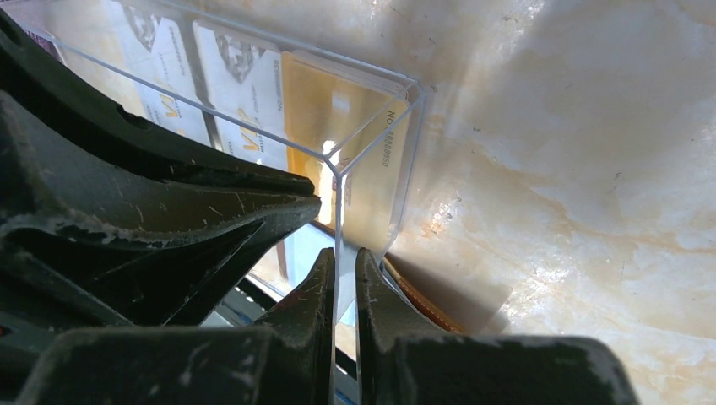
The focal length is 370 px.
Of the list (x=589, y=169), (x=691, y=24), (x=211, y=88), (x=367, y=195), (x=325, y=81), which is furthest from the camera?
(x=211, y=88)

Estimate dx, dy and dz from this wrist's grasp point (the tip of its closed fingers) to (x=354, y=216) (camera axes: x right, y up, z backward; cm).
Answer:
(0.2, 1.5, -4.1)

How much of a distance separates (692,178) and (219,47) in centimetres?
20.2

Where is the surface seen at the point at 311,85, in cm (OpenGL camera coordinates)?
(-2.0, 5.2, -16.0)

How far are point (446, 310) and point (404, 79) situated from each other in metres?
0.136

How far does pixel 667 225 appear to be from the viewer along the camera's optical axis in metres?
0.119

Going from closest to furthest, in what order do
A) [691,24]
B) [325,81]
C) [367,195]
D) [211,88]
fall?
[691,24]
[325,81]
[367,195]
[211,88]

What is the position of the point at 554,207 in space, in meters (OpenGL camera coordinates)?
(0.075, -0.001, -0.138)

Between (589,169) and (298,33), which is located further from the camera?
(298,33)

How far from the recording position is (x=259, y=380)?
1.21 inches

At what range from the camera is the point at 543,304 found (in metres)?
0.169

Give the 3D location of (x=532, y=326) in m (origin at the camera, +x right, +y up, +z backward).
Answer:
(0.087, -0.061, -0.181)

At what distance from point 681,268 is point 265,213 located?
0.143 metres

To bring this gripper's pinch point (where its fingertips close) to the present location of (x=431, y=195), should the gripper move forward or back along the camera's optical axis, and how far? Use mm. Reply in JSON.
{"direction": "forward", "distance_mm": 21}

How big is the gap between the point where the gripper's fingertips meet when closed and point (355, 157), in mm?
41

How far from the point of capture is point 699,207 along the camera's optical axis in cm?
11.1

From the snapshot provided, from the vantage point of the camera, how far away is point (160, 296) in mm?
109

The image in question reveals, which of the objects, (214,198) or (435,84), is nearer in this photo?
(214,198)

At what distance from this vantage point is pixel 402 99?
143mm

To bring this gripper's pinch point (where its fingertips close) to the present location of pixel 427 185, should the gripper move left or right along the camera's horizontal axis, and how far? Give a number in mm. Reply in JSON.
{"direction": "right", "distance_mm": 36}

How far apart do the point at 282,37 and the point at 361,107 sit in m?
0.053

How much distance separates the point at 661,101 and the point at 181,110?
24.3 cm

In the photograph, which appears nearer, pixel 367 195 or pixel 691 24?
pixel 691 24

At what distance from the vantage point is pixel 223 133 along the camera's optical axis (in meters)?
0.220

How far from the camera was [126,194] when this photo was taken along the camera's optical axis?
74 mm

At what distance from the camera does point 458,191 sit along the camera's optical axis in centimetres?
16.0

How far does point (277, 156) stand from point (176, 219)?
119mm
